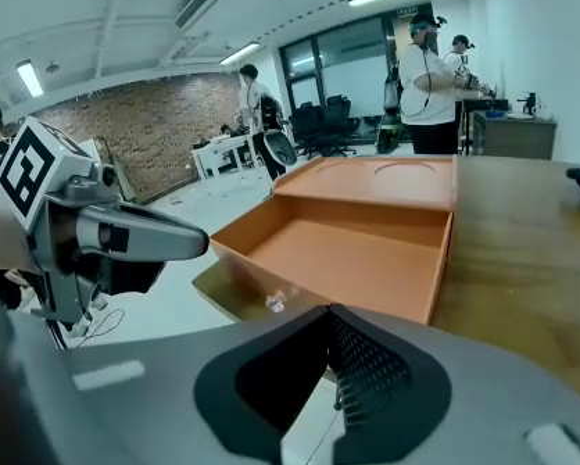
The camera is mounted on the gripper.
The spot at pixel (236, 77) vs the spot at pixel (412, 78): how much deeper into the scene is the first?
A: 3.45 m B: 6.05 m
A: 3.45 m
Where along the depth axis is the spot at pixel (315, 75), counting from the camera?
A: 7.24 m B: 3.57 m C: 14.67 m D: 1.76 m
B: 3.57 m
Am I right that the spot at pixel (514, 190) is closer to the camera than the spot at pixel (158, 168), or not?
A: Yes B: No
A: Yes
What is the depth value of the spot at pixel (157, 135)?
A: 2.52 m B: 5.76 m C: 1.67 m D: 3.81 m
D: 3.81 m
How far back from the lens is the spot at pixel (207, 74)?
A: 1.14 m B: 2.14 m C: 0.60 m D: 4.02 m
D: 4.02 m
